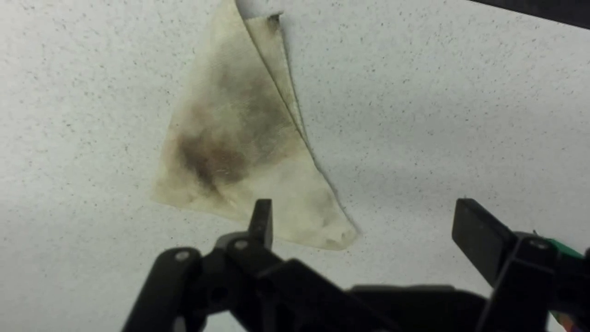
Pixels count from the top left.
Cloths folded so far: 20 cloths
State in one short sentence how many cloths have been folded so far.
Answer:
So far, 20 cloths have been folded.
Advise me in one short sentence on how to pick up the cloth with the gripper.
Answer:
Pinch a raised edge or fold of the cloth between the fingers and lift it gently.
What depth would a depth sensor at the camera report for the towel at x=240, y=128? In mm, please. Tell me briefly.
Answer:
Close to 313 millimeters.
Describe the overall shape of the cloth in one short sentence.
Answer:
The cloth is folded into a roughly triangular shape.
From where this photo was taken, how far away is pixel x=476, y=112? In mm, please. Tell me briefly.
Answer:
Roughly 333 millimeters.
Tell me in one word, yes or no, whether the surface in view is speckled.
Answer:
Yes
